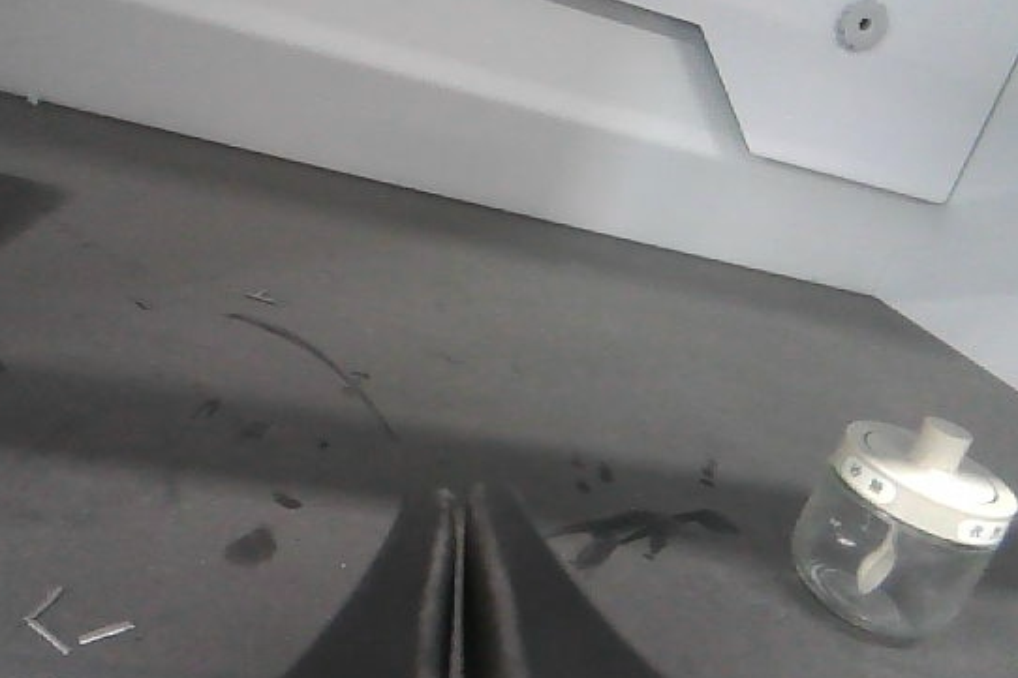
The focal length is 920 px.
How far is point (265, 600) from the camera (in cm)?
35.5
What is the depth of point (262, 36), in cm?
91.6
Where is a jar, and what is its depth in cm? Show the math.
Pixel: (904, 519)
Edges: (849, 622), (955, 425)
Size in the image = sqrt((955 - 849)**2 + (622 - 425)**2) = 224 px
Actual size ~ 10.7 cm
Depth = focal length * actual size / size in the image = 920 * 10.7 / 224 = 43.9 cm
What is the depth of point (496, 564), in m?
0.094
